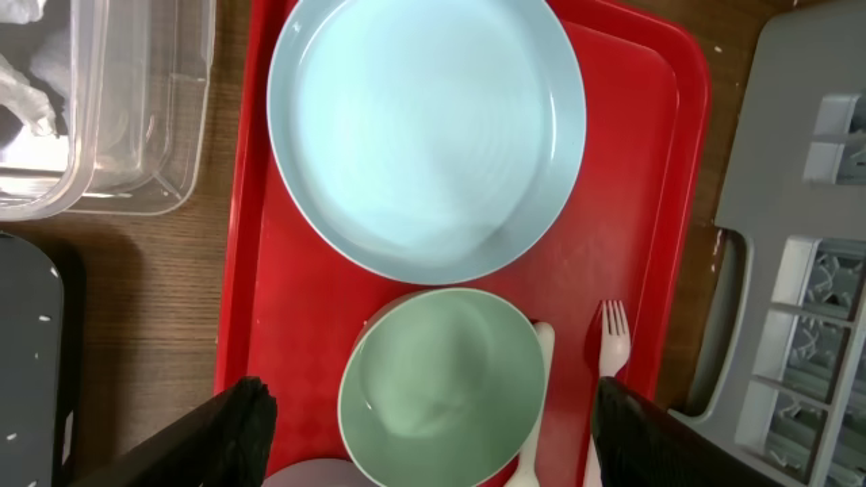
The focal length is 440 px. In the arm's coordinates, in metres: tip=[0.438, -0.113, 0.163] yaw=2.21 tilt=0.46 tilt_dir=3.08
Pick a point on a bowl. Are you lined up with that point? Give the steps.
Bowl: at (443, 386)
Spot straight below the gripper: (343, 272)
Offset right in the picture ≈ 0.062 m
Offset up in the picture ≈ -0.077 m
Picture right, in the arm's axes = (cos(yaw), sin(yaw)) = (cos(2.21), sin(2.21)) = (-0.597, 0.803)
Picture up, in the arm's axes = (-sin(yaw), cos(yaw)) = (-0.803, -0.597)
Move = offset right × picture right + offset up × picture up = 0.062 × (-0.597, 0.803) + (-0.077) × (-0.803, -0.597) = (0.025, 0.096) m
New position = tip + move = (0.438, -0.113) + (0.025, 0.096) = (0.463, -0.017) m
Length of the move = √(0.025² + 0.096²) = 0.099 m
Lined up (within 0.02 m)? 0.099 ≥ 0.02, so no
